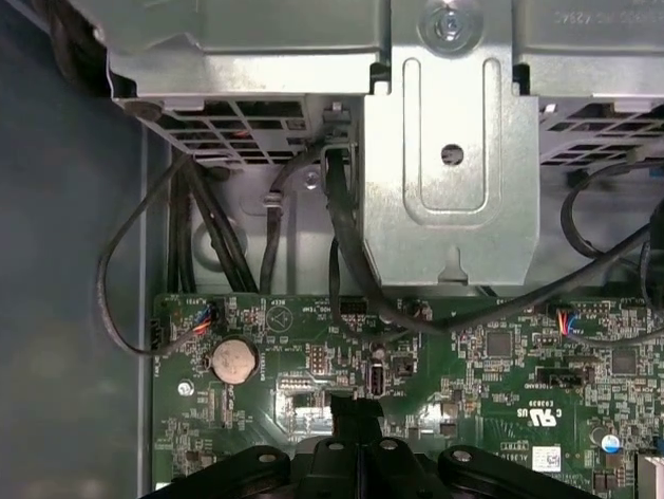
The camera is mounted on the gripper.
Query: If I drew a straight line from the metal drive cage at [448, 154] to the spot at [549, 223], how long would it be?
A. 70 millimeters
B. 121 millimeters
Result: B
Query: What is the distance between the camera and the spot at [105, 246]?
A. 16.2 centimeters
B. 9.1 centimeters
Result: A
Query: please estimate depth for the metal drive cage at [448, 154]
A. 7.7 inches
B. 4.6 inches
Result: B
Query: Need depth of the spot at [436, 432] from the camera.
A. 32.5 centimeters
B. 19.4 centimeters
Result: B
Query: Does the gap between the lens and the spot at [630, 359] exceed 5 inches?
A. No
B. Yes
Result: B
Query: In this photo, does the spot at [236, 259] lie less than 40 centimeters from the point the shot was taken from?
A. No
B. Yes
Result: B
